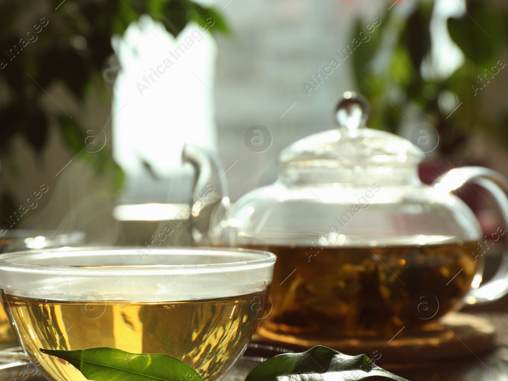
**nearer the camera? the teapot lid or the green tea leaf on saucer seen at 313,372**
The green tea leaf on saucer sits closer.

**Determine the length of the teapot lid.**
Probably 7.4 cm.

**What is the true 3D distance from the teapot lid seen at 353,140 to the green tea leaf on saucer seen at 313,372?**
Just about 21.7 cm.

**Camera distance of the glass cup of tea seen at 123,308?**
Its depth is about 36.7 cm.

